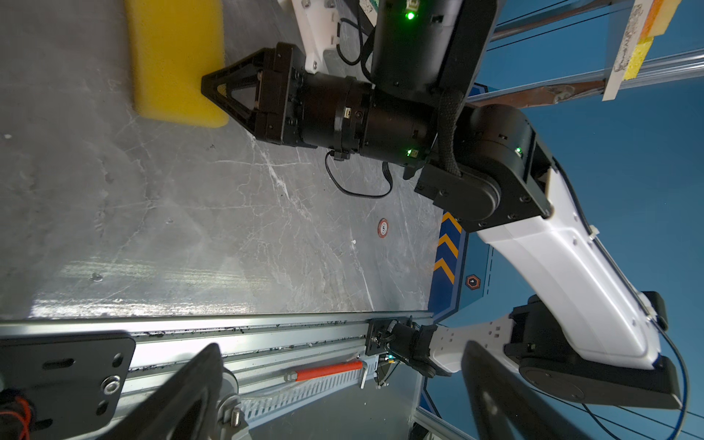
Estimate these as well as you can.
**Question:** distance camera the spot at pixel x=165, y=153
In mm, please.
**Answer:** 230 mm.

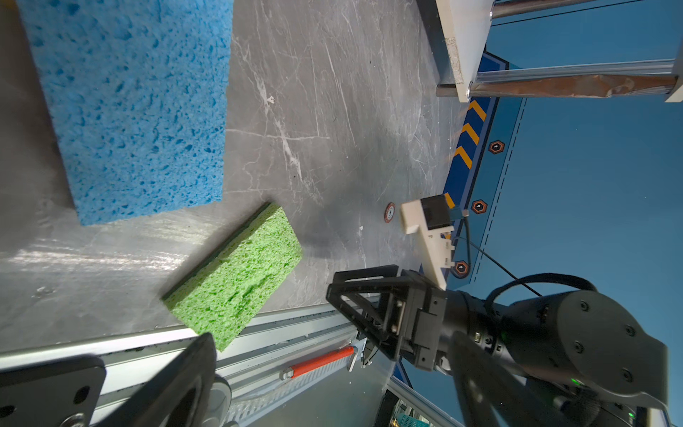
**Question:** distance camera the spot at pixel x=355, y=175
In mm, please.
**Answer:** 353 mm.

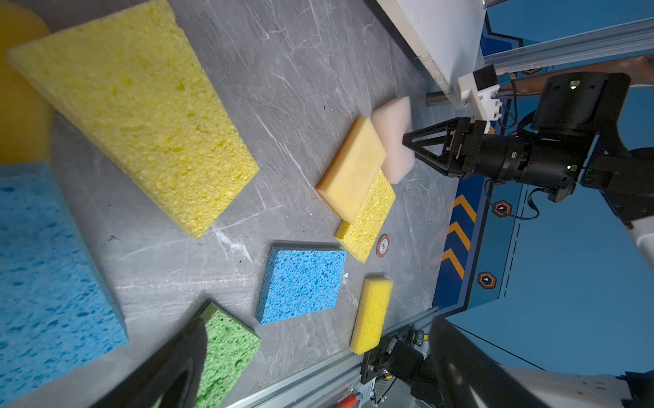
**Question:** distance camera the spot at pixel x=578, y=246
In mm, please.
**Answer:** 552 mm.

